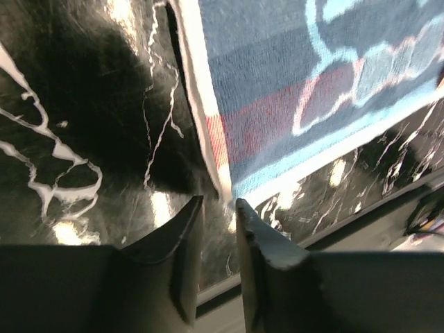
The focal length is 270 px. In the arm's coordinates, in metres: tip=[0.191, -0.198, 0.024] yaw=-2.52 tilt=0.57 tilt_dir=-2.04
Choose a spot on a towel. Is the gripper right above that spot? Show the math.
Towel: at (312, 76)
Spot straight below the gripper: (208, 190)
Error right in the image: about 0.061 m
Error up in the image: about 0.060 m
Image right, in the arm's axes = (cos(yaw), sin(yaw)) = (cos(-2.52), sin(-2.52)) = (-0.813, -0.582)
Image up, in the arm's axes = (-sin(yaw), cos(yaw)) = (0.582, -0.813)
Move = error right * image right + error up * image up = 0.061 * (-0.813, -0.582) + 0.060 * (0.582, -0.813) = (-0.015, -0.084) m
Target = tip + move = (0.191, -0.198) + (-0.015, -0.084) = (0.176, -0.282) m
Distance to move = sqrt((-0.015)^2 + (-0.084)^2) = 0.085 m
Lined up (within 0.02 m)? 0.085 >= 0.02, so no
